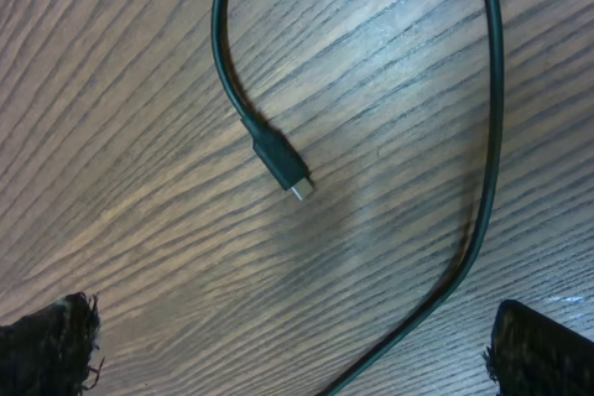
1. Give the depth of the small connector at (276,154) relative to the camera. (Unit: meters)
0.17 meters.
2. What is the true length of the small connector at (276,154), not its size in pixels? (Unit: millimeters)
It comes to about 38 millimeters.
